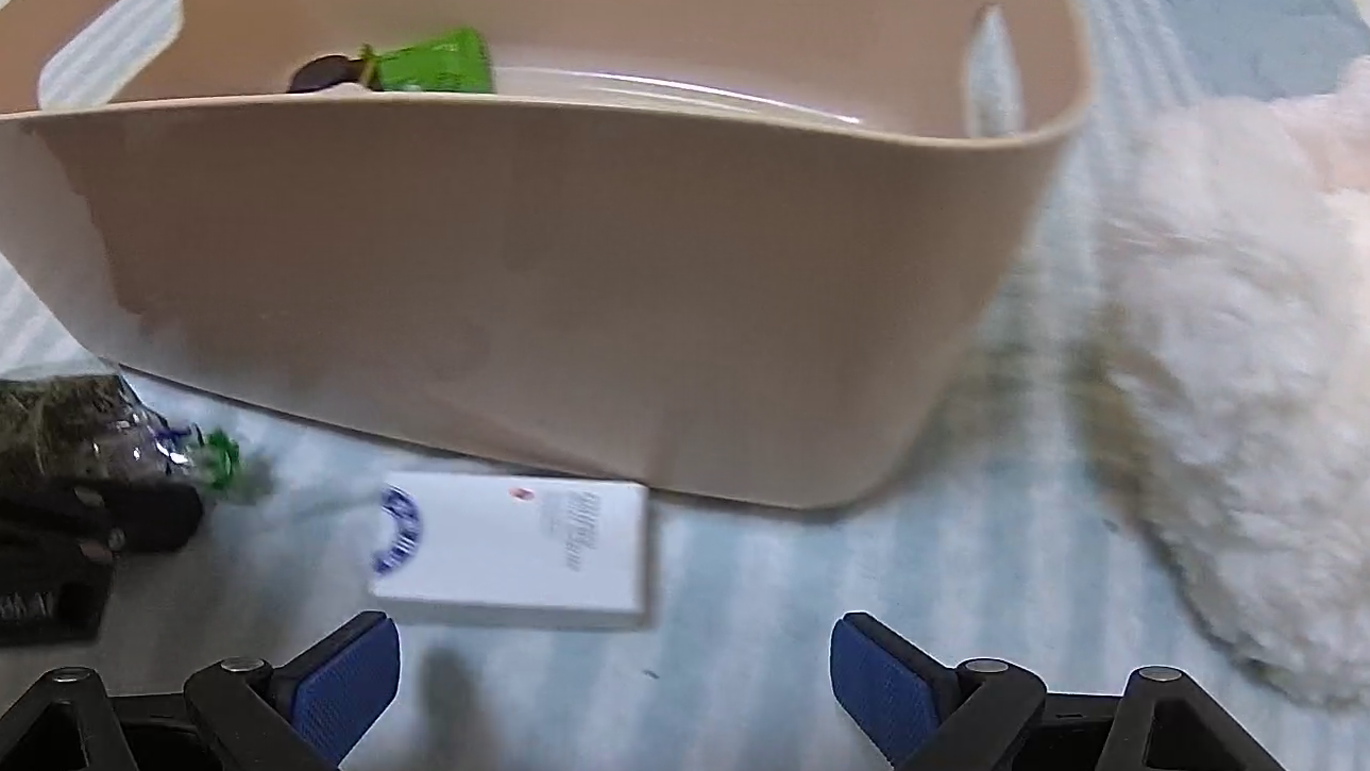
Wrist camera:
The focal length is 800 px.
The vertical direction in the picture that takes the beige plastic bin at pixel x=715, y=244 to the white box at pixel x=509, y=551 is down.
The side of the image the white fluffy plush must move toward to reach the beige plastic bin at pixel x=715, y=244 is the left.
depth from camera, the white box at pixel x=509, y=551 vs the beige plastic bin at pixel x=715, y=244: farther
The white box at pixel x=509, y=551 sits, compared with the beige plastic bin at pixel x=715, y=244, to the left in the photo.
the on-screen vertical direction for getting the white box at pixel x=509, y=551 to the white fluffy plush is up
